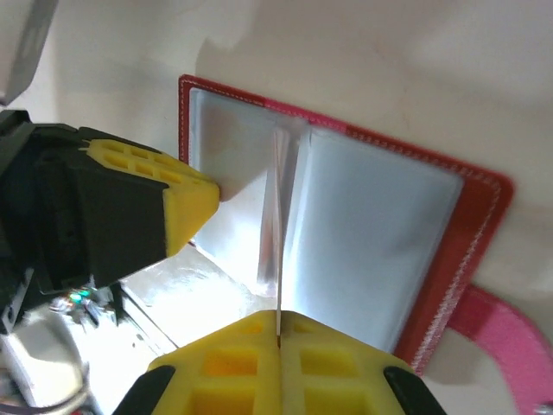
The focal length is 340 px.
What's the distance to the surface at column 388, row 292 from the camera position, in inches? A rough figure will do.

5 in

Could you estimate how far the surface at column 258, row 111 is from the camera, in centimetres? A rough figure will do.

15 cm

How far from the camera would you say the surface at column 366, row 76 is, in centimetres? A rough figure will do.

12 cm

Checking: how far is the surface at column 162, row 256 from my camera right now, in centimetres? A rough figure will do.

15 cm

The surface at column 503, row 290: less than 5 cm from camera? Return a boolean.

false

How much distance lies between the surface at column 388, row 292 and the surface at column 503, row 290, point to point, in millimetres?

37 mm

